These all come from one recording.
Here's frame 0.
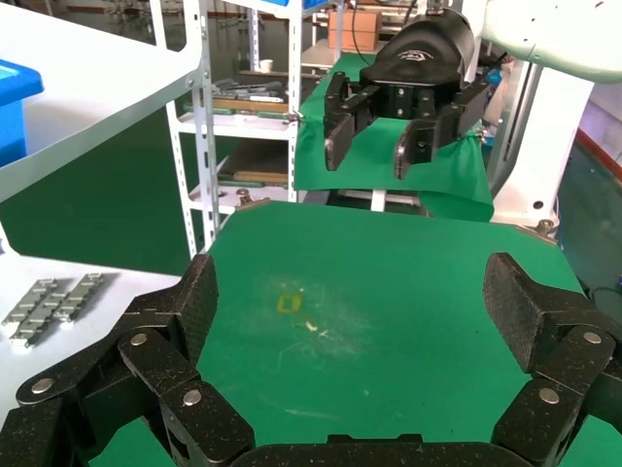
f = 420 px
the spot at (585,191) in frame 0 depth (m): 3.19
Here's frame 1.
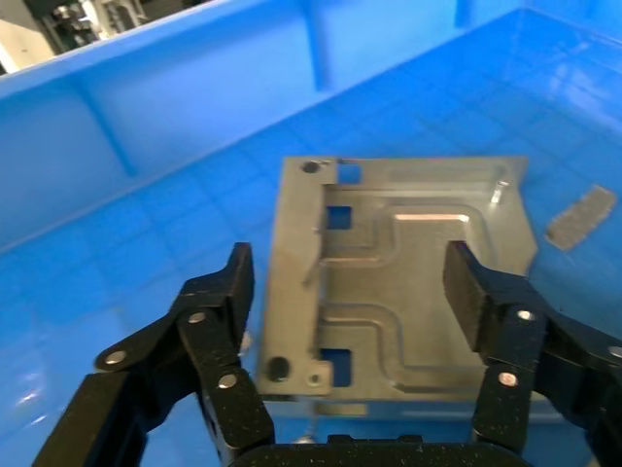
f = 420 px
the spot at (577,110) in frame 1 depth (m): 0.32
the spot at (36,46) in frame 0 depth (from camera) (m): 0.57
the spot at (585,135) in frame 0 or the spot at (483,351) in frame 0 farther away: spot at (585,135) in frame 0
